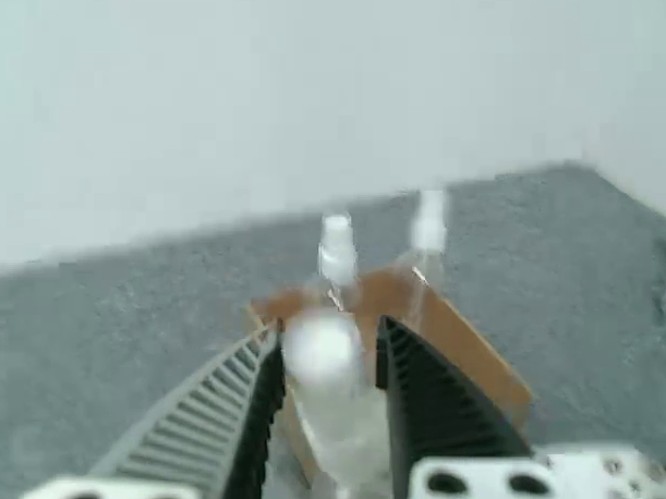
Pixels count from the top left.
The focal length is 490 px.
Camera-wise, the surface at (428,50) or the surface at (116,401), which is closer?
the surface at (116,401)
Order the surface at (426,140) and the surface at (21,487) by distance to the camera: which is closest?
the surface at (21,487)
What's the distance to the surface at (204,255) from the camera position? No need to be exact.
approx. 20 inches
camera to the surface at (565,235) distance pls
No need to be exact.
approx. 21 inches
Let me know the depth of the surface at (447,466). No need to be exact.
approx. 3 inches
